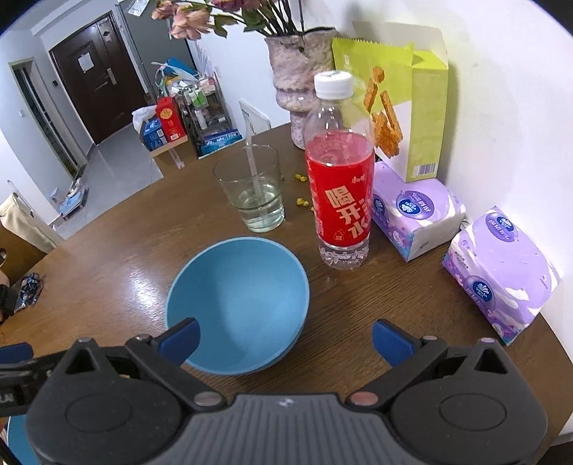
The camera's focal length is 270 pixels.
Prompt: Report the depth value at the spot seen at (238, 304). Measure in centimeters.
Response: 32.6 centimeters

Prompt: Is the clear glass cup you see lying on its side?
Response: No, the clear glass cup is standing upright.

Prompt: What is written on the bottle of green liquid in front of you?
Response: The liquid in the bottle is red, not green, and there is dark handwriting on its side.

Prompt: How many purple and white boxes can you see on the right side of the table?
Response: Two boxes.

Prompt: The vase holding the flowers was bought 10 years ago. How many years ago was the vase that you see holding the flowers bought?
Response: The vase was bought 10 years ago.

